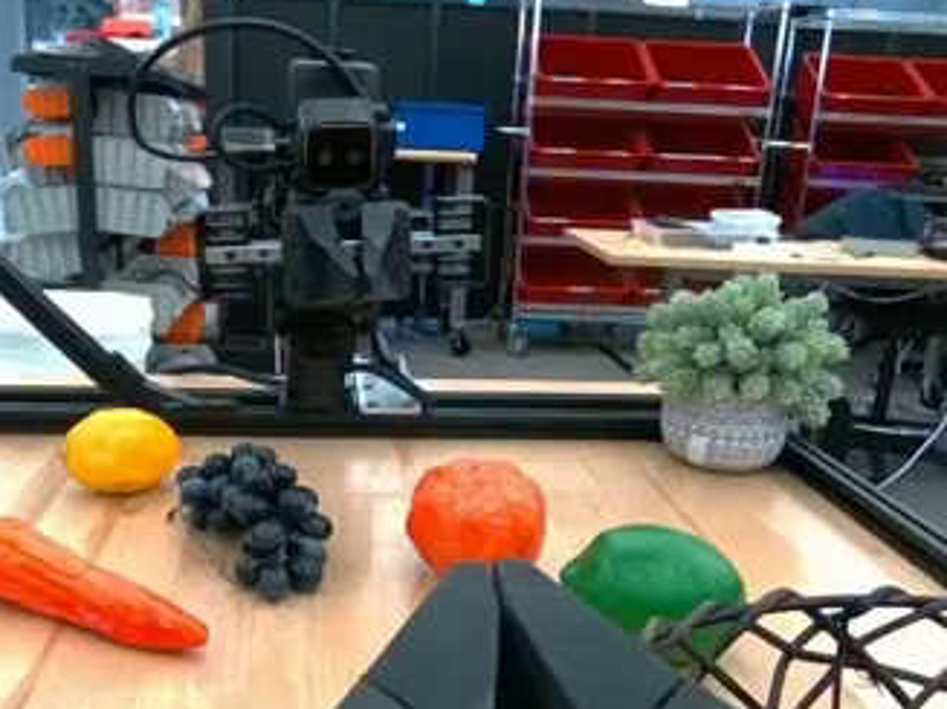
Which way should the gripper move sideways to back away from the carrot @ (21, 565), right or left, from the camera's view? -> right
In photo terms, if a rope tied to the carrot @ (21, 565) is pulled rightwards, does the carrot @ (21, 565) move toward the centre or away from the centre? -> toward the centre
